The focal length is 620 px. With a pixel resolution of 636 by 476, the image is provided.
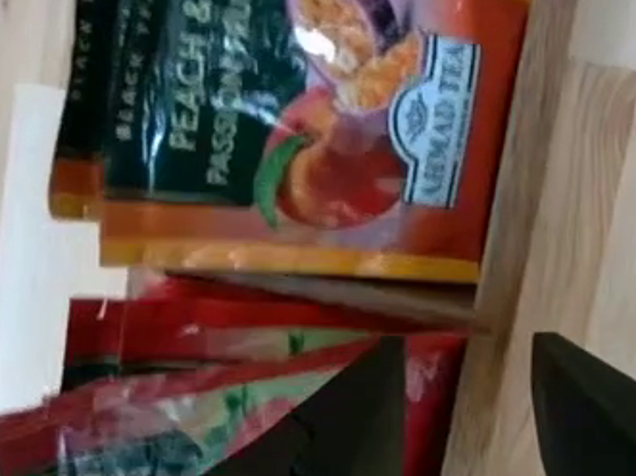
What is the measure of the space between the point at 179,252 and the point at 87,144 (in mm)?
23

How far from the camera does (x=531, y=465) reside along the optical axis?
0.512 ft

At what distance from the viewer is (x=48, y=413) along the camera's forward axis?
0.360 ft

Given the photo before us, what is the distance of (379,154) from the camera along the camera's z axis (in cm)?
11.7

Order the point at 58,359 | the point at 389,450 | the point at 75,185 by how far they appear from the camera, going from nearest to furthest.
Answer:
the point at 389,450 → the point at 75,185 → the point at 58,359

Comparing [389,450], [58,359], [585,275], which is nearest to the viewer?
[389,450]

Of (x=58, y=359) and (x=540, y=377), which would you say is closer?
(x=540, y=377)

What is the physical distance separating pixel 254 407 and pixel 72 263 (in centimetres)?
10.7

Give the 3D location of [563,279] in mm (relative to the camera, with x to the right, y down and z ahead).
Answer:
(63, 11, 152)

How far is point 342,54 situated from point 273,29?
13 millimetres

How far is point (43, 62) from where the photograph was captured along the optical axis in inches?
7.79

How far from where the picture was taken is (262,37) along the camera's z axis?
0.354ft

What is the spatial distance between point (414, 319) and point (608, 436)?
0.170 ft

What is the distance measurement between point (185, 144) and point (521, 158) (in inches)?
2.29

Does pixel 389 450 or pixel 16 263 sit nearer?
pixel 389 450

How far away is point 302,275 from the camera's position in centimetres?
12.1

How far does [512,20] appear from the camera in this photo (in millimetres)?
121

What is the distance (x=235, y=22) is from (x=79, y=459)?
7.7cm

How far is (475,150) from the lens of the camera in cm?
12.3

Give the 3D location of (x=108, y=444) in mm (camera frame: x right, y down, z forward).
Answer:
(-35, 35, 110)

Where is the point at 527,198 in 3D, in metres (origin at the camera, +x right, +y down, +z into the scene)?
(0.038, -0.007, 0.110)

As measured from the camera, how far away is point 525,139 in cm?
10.8

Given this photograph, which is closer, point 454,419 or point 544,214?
point 454,419
